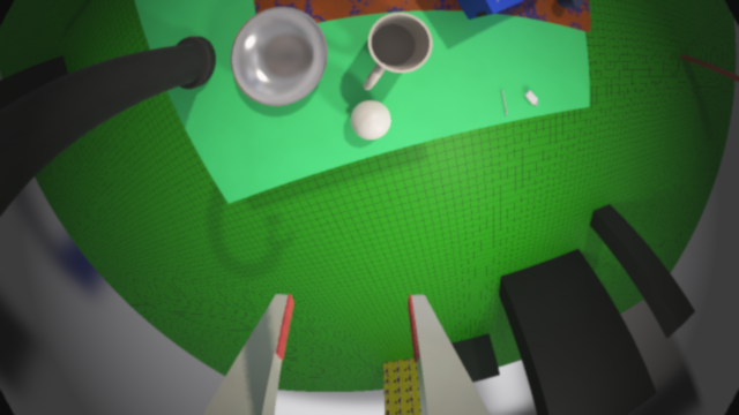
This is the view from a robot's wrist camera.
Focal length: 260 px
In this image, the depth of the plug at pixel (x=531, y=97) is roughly 0.333 metres.
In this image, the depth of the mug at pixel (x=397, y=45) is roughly 0.307 metres.
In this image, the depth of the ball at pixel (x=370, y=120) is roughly 0.322 metres.
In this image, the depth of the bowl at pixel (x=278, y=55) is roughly 0.311 metres.
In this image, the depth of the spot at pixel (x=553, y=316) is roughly 1.328 metres.
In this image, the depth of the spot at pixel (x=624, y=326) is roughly 0.975 metres.
